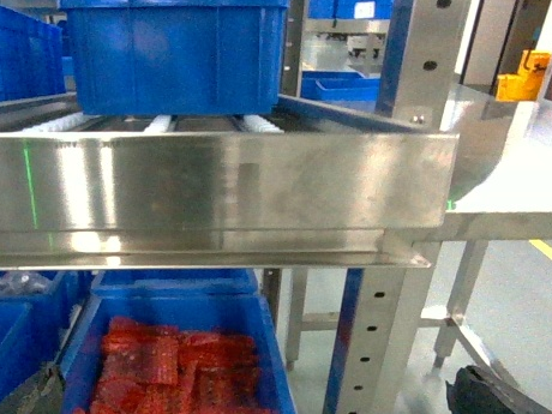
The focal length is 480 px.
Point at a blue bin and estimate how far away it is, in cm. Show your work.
Position in the image: (120, 282)
Opposite edges: (92, 283), (256, 281)
Size in pixels = sqrt((256 - 92)**2 + (283 - 281)**2) = 164 px
Physical size ~ 34.5 cm
Distance = focal length * physical size / size in pixels = 480 * 34.5 / 164 = 101.0 cm
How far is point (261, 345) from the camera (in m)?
0.871
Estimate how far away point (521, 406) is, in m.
0.100
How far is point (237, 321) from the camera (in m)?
1.001
